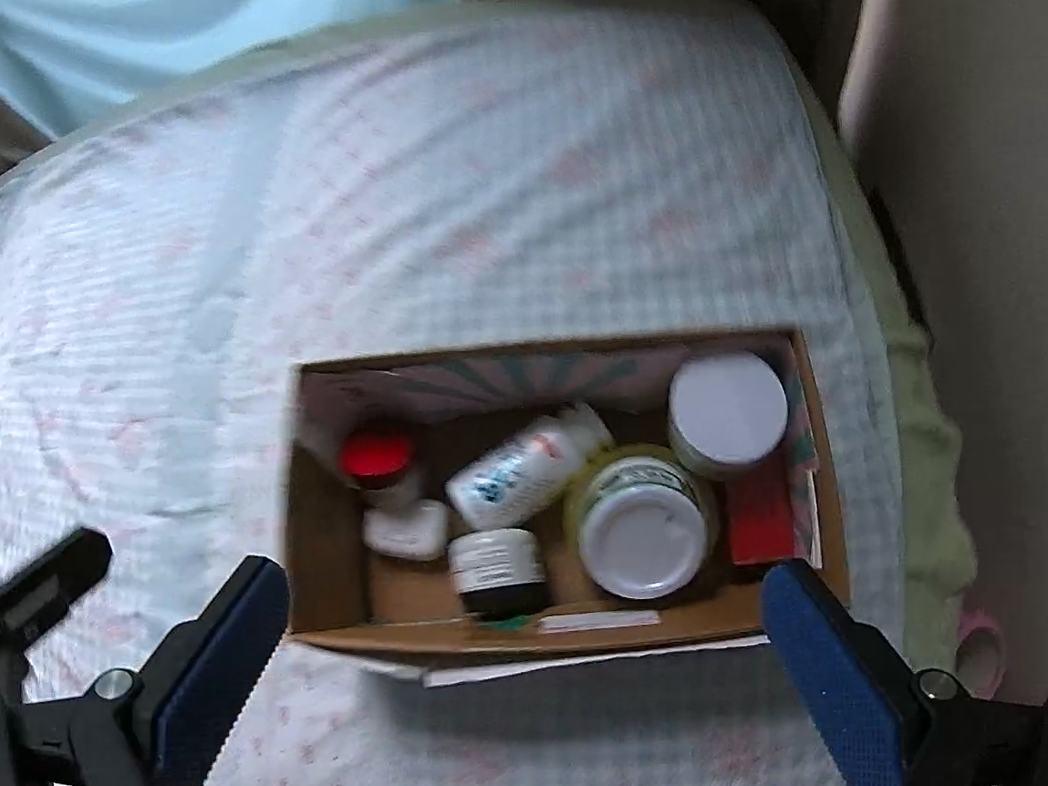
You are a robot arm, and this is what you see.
Operator: With pixel x growing to the right, is the x of the white lid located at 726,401 minus the x of the white bottle located at 518,480 positive or negative?
Robot: Positive
Operator: From the camera's view, the white bottle located at 518,480 is not on which side of the white lid: left or right?
Robot: Right
